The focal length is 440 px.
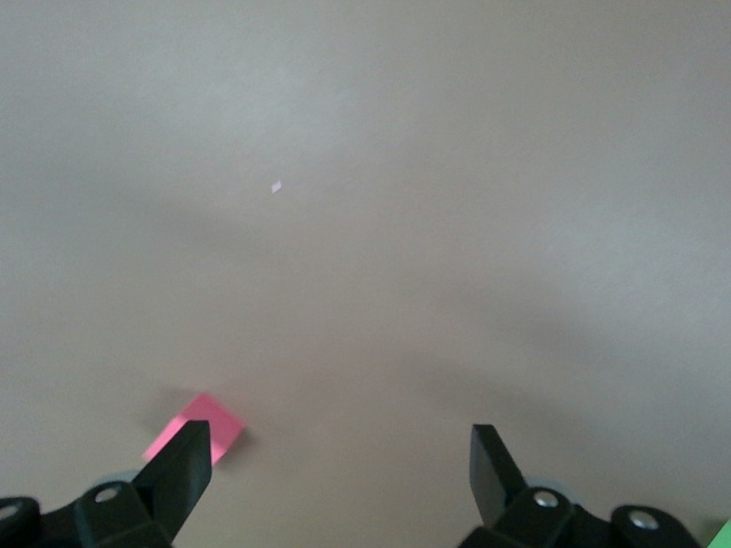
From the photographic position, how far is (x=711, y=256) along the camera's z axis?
0.42 metres

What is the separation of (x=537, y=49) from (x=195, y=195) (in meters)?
0.35

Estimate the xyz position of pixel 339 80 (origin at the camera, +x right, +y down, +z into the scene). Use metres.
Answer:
(-0.028, -0.187, 0.416)

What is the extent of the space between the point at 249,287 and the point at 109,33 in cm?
27.9

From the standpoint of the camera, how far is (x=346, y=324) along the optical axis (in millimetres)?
460

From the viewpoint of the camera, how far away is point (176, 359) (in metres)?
0.48

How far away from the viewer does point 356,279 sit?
1.477ft

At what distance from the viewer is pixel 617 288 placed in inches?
17.14

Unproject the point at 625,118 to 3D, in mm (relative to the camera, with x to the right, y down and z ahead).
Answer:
(237, -149, 406)

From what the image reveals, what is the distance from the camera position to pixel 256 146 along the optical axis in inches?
17.04

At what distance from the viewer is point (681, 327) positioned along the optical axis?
0.44 metres

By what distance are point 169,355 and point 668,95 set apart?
557mm

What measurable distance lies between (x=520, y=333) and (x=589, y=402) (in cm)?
10.5

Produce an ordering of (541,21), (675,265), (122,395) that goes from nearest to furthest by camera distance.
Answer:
(541,21) → (675,265) → (122,395)

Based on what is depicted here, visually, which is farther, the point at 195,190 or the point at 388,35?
the point at 195,190

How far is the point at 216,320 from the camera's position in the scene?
0.47 metres

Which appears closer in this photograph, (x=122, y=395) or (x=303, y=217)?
(x=303, y=217)
